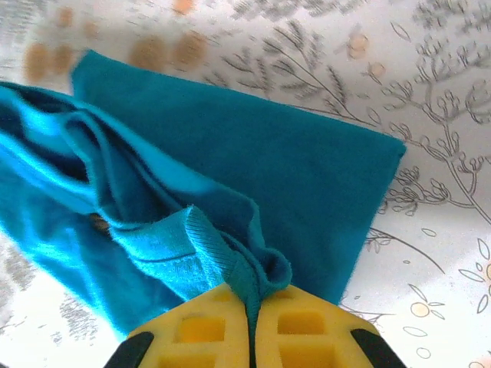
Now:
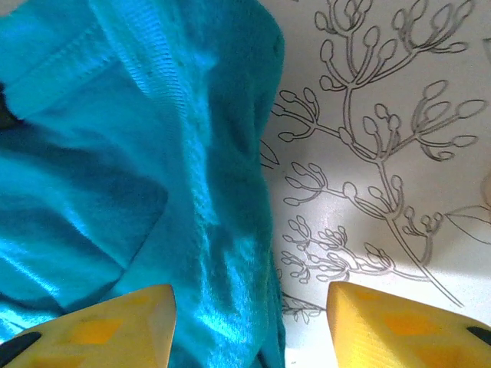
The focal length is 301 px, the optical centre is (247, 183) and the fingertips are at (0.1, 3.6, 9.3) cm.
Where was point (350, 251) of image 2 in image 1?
[420, 185]
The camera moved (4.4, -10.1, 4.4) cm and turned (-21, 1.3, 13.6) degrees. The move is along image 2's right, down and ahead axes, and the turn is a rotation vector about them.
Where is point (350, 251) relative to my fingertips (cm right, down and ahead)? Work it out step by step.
In image 1: (420, 185)
Lens distortion: small
With the camera's turn undone = (420, 185) rotated by (21, -1.3, -13.6) degrees = (408, 26)
Disparity in y = 26 - 251 = -225 px
Pixels from centre = 26 - 183 = -157 px
Depth = (focal length * move down - pixels from centre * move ahead) / disparity = (301 * (-10.1) - (-157) * 4.4) / (-225) = (-3040.1 - (-690.8)) / (-225) = -2349.3 / (-225) = 10.4 cm
Right of the camera = (x - centre x) * depth / focal length = (350 - 247) * 10.4 / 301 = 3.6 cm
Down from the camera = (y - centre y) * depth / focal length = (251 - 183) * 10.4 / 301 = 2.3 cm
Offset = (right, down, depth) - fingertips = (3.6, 2.3, 10.4) - (0.1, 3.6, 9.3) = (3.5, -1.3, 1.1) cm
Would the fingertips close on that exact spot? maybe
